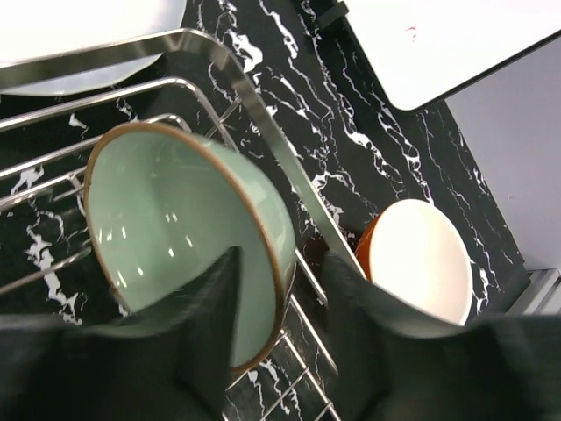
**Question:** Of the spot at (479, 290) and the spot at (180, 392), which is a longer way from the camera?
**Answer:** The spot at (479, 290)

**Question:** Of the spot at (464, 46) and the spot at (70, 23), which is a longer way from the camera?
**Answer:** The spot at (464, 46)

**Question:** Of the spot at (269, 53) and the spot at (259, 375), which is a longer way from the camera?
**Answer:** The spot at (269, 53)

**Question:** Camera distance of the spot at (543, 55)?
**Answer:** About 39.5 cm

**Question:** What distance is there between the spot at (464, 46) and the spot at (259, 375)?
**Answer:** About 34.6 cm

